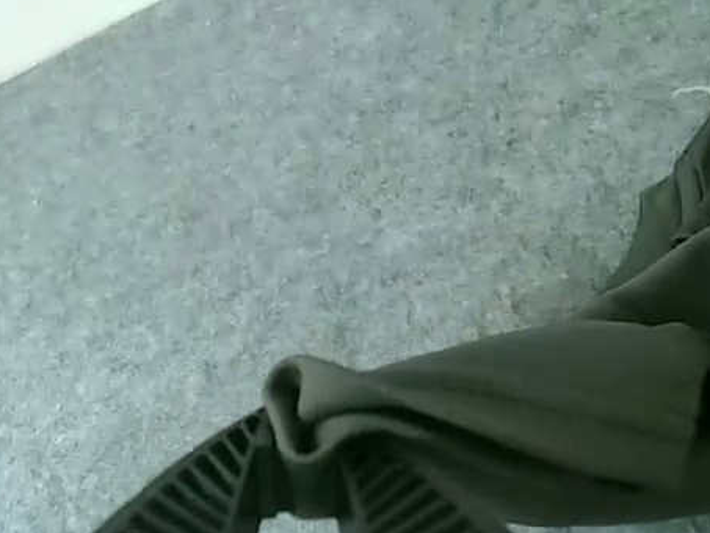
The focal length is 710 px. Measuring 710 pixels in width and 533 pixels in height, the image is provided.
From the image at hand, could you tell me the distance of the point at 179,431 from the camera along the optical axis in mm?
342

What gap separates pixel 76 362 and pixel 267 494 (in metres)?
0.307

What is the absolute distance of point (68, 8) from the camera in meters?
0.502

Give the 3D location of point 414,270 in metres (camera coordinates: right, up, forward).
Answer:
(0.028, -0.002, 0.331)

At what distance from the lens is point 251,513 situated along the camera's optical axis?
4.31 inches

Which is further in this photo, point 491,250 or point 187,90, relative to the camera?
point 187,90

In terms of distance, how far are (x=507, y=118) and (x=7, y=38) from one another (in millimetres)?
373

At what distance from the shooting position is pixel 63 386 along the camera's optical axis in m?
0.385

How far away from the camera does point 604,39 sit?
13.61 inches

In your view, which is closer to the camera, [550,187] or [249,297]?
[550,187]

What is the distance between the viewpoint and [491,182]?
1.103ft

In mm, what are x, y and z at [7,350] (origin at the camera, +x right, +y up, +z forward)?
(-206, -50, 414)

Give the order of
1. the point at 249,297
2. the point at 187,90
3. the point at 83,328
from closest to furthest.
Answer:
the point at 249,297 < the point at 83,328 < the point at 187,90

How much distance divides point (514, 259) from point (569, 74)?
0.324 feet

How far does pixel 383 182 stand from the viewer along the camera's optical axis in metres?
0.360

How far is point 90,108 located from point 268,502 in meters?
0.426

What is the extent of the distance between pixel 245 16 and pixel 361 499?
1.348 feet

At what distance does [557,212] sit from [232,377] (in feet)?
0.560

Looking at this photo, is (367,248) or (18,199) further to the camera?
(18,199)

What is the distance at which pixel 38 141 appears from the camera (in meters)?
0.490

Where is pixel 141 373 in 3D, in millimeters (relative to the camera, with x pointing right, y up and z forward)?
(-112, -56, 367)

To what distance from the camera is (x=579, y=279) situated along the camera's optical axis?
0.980 feet

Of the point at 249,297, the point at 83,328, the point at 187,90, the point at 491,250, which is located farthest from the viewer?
the point at 187,90
